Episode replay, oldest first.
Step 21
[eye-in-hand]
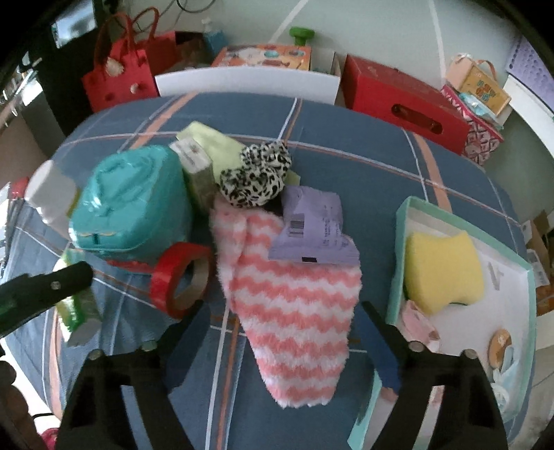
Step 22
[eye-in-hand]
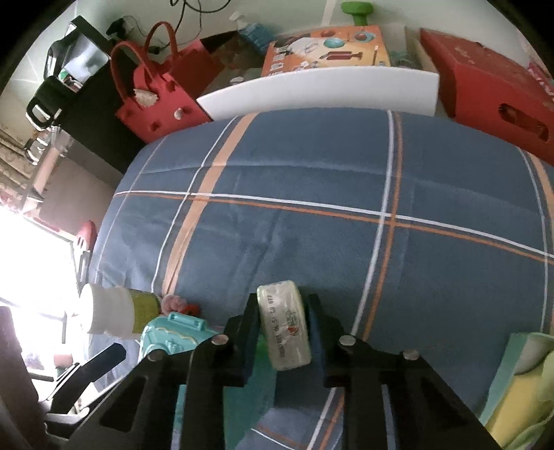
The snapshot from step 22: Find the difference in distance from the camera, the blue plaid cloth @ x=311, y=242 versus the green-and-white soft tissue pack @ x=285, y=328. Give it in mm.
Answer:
75 millimetres.
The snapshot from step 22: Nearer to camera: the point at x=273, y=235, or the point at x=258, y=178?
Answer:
The point at x=273, y=235.
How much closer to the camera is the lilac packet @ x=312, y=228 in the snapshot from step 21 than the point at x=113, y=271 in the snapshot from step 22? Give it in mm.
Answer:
142 millimetres.
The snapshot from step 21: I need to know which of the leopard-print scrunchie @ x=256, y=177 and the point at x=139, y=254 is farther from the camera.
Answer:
The leopard-print scrunchie @ x=256, y=177.
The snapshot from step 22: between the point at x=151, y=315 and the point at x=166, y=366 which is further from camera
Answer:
The point at x=151, y=315.
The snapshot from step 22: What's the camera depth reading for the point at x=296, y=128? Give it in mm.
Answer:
232 millimetres.
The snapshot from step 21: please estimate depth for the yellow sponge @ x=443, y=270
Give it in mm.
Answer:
143 millimetres.
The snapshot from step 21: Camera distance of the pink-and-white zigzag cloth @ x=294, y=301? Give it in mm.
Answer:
137 millimetres.
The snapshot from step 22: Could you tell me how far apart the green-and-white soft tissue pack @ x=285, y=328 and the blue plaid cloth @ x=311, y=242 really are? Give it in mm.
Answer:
90 millimetres.
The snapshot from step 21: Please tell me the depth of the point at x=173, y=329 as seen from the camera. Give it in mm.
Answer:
78 millimetres.
